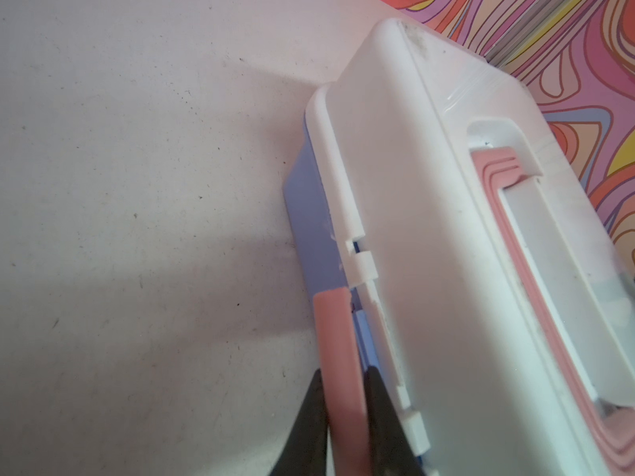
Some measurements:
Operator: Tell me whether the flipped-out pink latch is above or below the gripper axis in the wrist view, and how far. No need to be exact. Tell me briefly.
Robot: 0.02 m down relative to the gripper axis.
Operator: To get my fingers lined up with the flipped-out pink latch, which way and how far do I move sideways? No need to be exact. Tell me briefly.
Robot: Approximately 0.10 m to the right.
